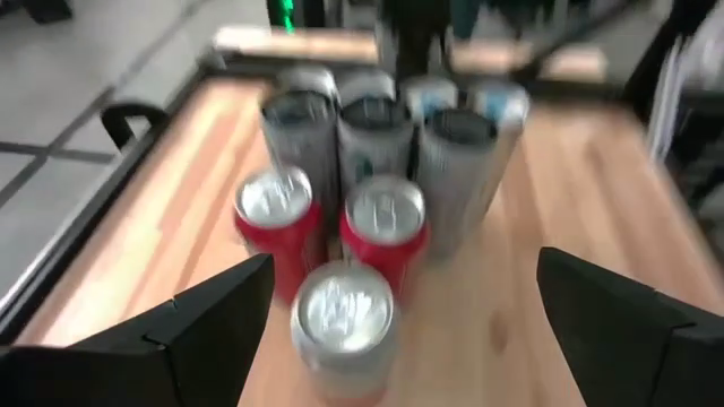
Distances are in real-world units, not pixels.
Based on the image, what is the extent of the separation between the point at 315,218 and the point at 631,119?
59.0 cm

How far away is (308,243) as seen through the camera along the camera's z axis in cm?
27.0

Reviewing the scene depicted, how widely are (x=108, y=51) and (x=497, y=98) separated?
311.1cm

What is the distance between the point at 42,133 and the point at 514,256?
2485mm

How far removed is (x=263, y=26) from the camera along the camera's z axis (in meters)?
2.77

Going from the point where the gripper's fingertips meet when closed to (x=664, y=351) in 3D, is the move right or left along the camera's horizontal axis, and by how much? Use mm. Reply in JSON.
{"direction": "right", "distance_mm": 43}

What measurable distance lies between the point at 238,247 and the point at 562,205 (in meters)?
0.41

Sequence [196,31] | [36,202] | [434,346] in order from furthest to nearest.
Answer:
1. [196,31]
2. [36,202]
3. [434,346]

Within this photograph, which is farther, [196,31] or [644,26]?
[196,31]

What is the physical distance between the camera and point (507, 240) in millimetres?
436

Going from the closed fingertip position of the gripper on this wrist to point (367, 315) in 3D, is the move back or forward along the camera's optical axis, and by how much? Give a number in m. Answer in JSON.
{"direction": "forward", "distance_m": 0.097}

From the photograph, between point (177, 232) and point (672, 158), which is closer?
point (177, 232)

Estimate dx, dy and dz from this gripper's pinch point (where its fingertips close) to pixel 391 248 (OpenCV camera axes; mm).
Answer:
(8, 8, 128)

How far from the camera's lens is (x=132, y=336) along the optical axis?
0.06m

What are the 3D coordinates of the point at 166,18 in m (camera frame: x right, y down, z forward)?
(-1.562, -1.488, 2.871)

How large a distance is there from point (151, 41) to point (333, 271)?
3.13 meters

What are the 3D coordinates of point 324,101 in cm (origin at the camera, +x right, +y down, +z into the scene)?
(-3.0, -8.0, 27.6)

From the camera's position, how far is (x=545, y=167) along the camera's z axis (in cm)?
51.5

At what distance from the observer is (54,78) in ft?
7.62

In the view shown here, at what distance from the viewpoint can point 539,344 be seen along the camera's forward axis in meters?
0.36

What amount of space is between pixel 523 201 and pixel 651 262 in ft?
0.50

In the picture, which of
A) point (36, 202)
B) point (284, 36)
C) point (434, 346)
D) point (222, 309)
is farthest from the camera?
point (36, 202)

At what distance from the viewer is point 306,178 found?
269 mm

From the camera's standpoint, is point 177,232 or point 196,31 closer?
point 177,232

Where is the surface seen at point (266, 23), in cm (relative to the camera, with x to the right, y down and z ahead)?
(-75.5, -141.6, 281.1)

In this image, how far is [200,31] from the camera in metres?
2.73

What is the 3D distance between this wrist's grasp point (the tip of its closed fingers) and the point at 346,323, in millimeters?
107
